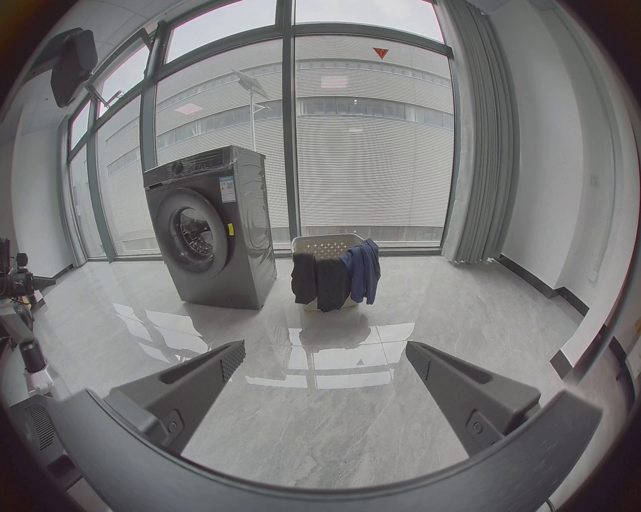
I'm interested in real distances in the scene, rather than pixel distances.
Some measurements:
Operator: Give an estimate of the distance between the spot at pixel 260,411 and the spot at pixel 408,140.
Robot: approximately 192.5 centimeters
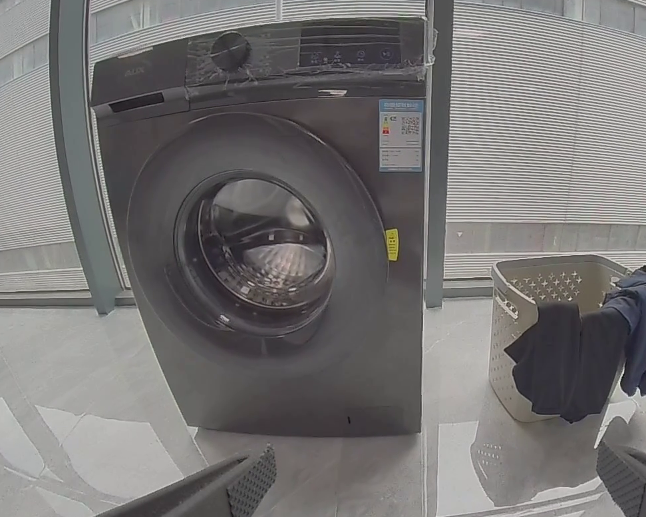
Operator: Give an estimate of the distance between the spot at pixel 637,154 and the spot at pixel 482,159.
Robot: approximately 73.9 centimeters
